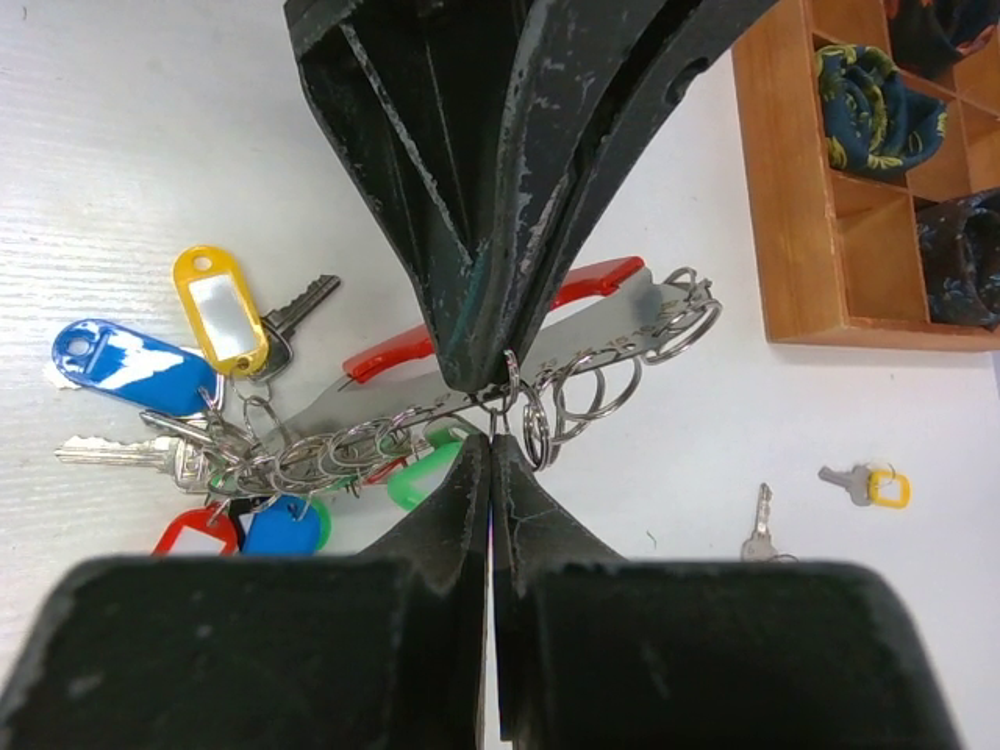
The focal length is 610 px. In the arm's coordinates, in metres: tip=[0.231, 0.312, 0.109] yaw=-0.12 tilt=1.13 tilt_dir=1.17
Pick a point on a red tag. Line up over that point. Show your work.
Red tag: pixel (192, 532)
Spot straight below the gripper: (363, 457)
Error right in the image ≈ -0.057 m
Error up in the image ≈ -0.025 m
Image right, in the arm's axes = (cos(yaw), sin(yaw)) = (cos(-0.12), sin(-0.12)) = (0.993, -0.120)
Image up, in the arm's axes = (-sin(yaw), cos(yaw)) = (0.120, 0.993)
Move = error right × image right + error up × image up = -0.057 × (0.993, -0.120) + (-0.025) × (0.120, 0.993) = (-0.060, -0.018) m
Target = tip + move = (0.231, 0.312) + (-0.060, -0.018) = (0.171, 0.294) m
Distance to move = √((-0.060)² + (-0.018)²) = 0.063 m
Lined up already (within 0.02 m)? 0.063 ≥ 0.02, so no
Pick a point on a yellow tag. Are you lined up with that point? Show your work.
Yellow tag: pixel (210, 282)
Spot straight below the gripper: (363, 457)
Error right in the image ≈ -0.059 m
Error up in the image ≈ 0.059 m
Image right, in the arm's axes = (cos(yaw), sin(yaw)) = (cos(-0.12), sin(-0.12)) = (0.993, -0.120)
Image up, in the arm's axes = (-sin(yaw), cos(yaw)) = (0.120, 0.993)
Move = error right × image right + error up × image up = -0.059 × (0.993, -0.120) + 0.059 × (0.120, 0.993) = (-0.052, 0.066) m
Target = tip + move = (0.231, 0.312) + (-0.052, 0.066) = (0.179, 0.378) m
Distance to move = √((-0.052)² + 0.066²) = 0.084 m
Lined up (within 0.02 m)? 0.084 ≥ 0.02, so no
